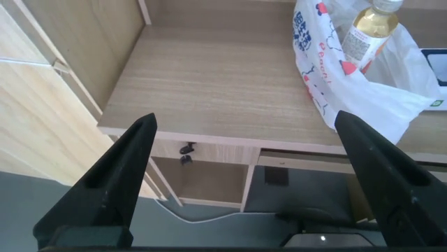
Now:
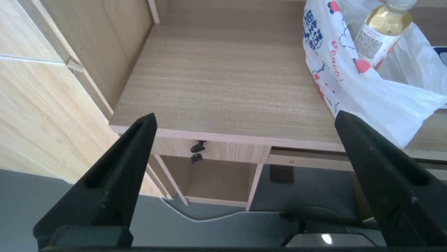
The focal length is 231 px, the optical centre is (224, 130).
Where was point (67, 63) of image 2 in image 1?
[53, 64]
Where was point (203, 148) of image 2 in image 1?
[192, 149]
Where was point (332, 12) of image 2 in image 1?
[319, 14]
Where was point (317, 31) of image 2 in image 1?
[306, 32]
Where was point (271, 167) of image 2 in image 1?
[266, 169]
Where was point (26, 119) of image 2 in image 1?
[15, 120]
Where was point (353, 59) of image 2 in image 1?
[340, 60]
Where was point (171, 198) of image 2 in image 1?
[165, 199]
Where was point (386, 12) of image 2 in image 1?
[373, 15]
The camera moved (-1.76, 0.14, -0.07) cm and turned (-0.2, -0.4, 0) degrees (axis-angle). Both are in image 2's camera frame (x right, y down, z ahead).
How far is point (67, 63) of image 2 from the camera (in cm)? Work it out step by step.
Match in image 1: (53, 64)
Lens distortion: small
Corrected for the turn = (53, 64) rotated by (0.2, 0.4, 0) degrees = (55, 63)
Disparity in x = 55 − 67 = -12 px
Pixels from centre = 55 − 224 = -169 px
Depth = (focal length × move right − pixels from centre × move ahead) / disparity = (231 × (-1.76) − (-169) × (-0.07)) / (-12) = (-406.56 − 11.83) / (-12) = -418.39 / (-12) = 34.9 cm
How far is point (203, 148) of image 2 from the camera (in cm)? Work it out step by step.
Match in image 1: (192, 149)
Lens distortion: small
Corrected for the turn = (192, 149) rotated by (0.2, 0.4, 0) degrees = (194, 148)
Disparity in x = 194 − 203 = -9 px, too small to triangulate
Estimated depth ≈ 45.4 cm
